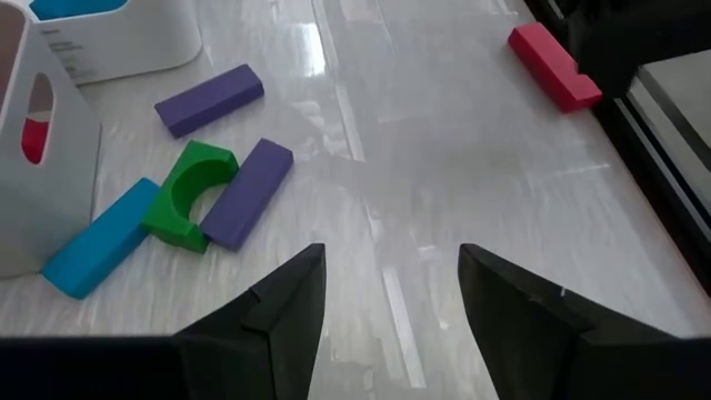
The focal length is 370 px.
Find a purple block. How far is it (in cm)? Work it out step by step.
Location: (218, 96)
Opposite edges: (163, 123), (259, 79)
Apparent span = sqrt((259 - 163)**2 + (123 - 79)**2) = 106 px
True span ~ 7.6 cm
Depth = focal length * true span / apparent span = 370 * 7.6 / 106 = 26.5 cm
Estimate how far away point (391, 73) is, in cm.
30.6
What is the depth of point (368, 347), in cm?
20.9
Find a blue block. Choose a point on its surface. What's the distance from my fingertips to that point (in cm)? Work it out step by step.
Where the fingertips would meet: at (390, 263), depth ~ 10.9 cm
Blue block: at (82, 265), depth ~ 20.4 cm
Forward = object depth - fingertip depth = 20.4 - 10.9 = 9.5 cm
Right of the fingertips ~ -16.4 cm
Down from the fingertips ~ 1.7 cm
Straight-line distance = sqrt(forward**2 + right**2 + down**2) = sqrt(9.5**2 + (-16.4)**2 + 1.7**2) = 19.0 cm
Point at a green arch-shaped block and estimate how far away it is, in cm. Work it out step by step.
Location: (206, 167)
Opposite edges: (170, 244), (210, 146)
Apparent span = sqrt((210 - 170)**2 + (244 - 146)**2) = 106 px
True span ~ 6.3 cm
Depth = focal length * true span / apparent span = 370 * 6.3 / 106 = 22.0 cm
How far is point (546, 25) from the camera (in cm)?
34.1
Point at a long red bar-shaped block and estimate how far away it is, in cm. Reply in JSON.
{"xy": [569, 87], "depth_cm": 28.9}
